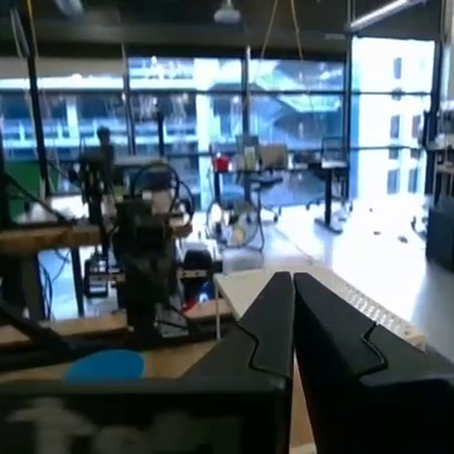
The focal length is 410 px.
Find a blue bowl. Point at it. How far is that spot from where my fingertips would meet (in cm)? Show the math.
Where the fingertips would meet: at (301, 293), depth ≈ 10.9 cm
Blue bowl: at (107, 366), depth ≈ 65.4 cm
Ahead = object depth − fingertip depth = 65.4 − 10.9 = 54.5 cm
Right of the fingertips ≈ -25.6 cm
Down from the fingertips ≈ 21.0 cm
Total distance = √(ahead² + right² + down²) = √(54.5² + (-25.6)² + 21.0²) = 63.8 cm
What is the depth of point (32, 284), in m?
1.697
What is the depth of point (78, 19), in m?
4.208
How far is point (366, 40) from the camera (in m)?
5.011
